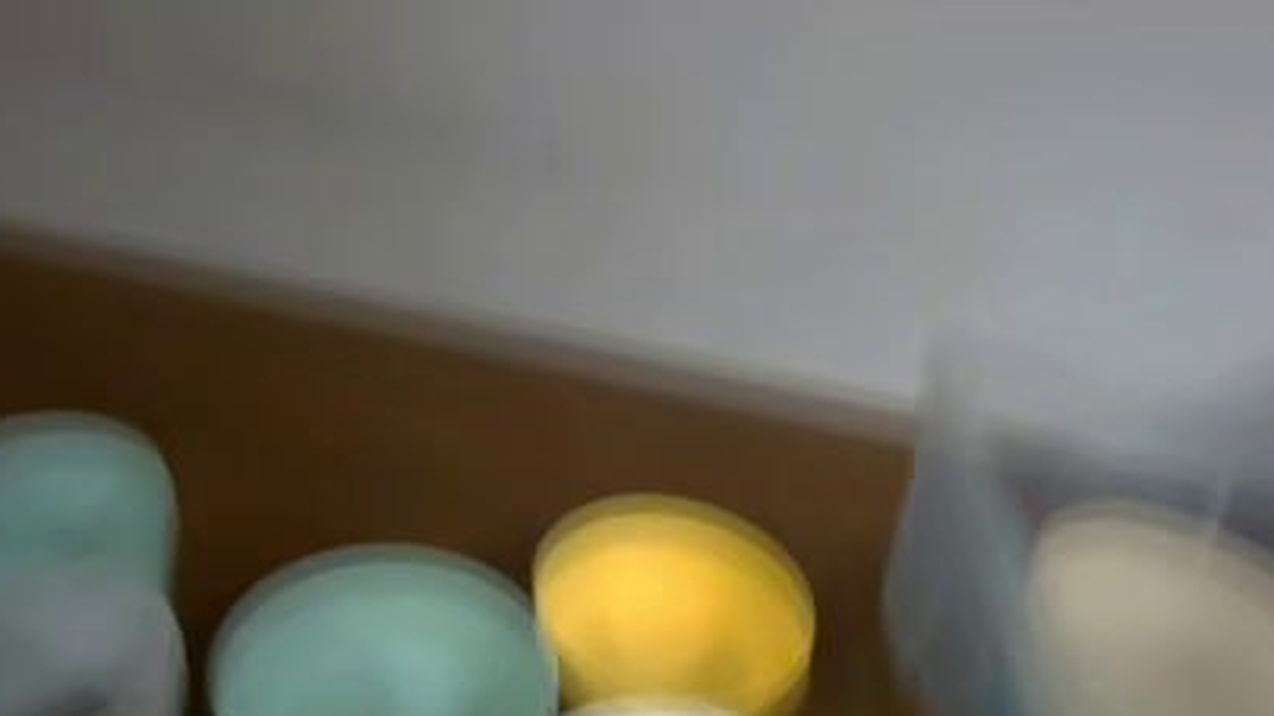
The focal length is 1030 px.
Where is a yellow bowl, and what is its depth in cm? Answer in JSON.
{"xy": [673, 594], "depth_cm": 48.2}
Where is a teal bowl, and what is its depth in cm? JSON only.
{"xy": [379, 660], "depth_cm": 41.7}
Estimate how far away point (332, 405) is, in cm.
57.1
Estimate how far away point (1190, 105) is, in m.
0.593
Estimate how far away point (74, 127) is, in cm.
62.3
